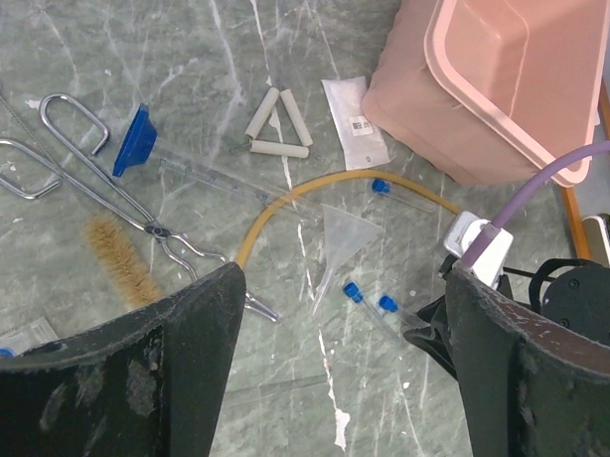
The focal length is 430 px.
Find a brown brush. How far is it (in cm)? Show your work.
Pixel: (109, 242)
Edges: (108, 269), (136, 251)
Apparent size = √((136 - 108)² + (269 - 251)²) = 33 px
Actual size ≈ 2.3 cm
Distance = focal length × actual size / apparent size = 430 × 2.3 / 33 = 30.0 cm
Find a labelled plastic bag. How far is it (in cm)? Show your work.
Pixel: (361, 136)
Edges: (345, 80), (369, 167)
Apparent size = √((369 - 345)² + (167 - 80)²) = 90 px
Actual size ≈ 9.4 cm
Distance = focal length × actual size / apparent size = 430 × 9.4 / 90 = 44.9 cm
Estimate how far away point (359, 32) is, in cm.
46.8
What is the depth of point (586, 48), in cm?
47.9
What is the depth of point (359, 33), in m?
0.468
